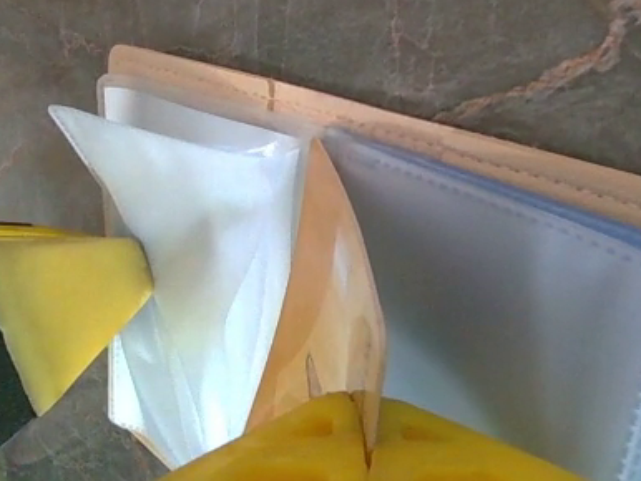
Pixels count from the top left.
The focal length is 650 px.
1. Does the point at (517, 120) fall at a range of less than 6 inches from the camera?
Yes
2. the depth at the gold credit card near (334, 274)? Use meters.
~0.116 meters
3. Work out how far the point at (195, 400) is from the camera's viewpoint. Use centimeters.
~16.4 centimeters
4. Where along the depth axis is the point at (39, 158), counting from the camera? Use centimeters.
~22.7 centimeters
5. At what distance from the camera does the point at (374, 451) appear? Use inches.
~3.0 inches
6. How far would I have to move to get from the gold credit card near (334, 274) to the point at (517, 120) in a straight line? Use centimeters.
~4.4 centimeters
